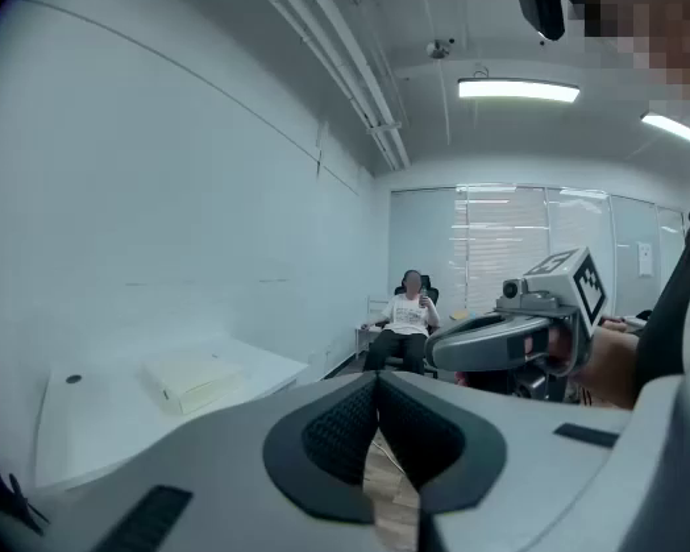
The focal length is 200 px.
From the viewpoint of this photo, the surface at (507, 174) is 195.5 cm away.
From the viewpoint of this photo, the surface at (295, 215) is 154.6 cm away.
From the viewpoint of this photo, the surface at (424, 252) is 255.6 cm away.
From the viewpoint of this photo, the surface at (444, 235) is 242.4 cm away.
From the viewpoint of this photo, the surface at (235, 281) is 112.4 cm away.
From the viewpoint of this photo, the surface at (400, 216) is 270.2 cm away.
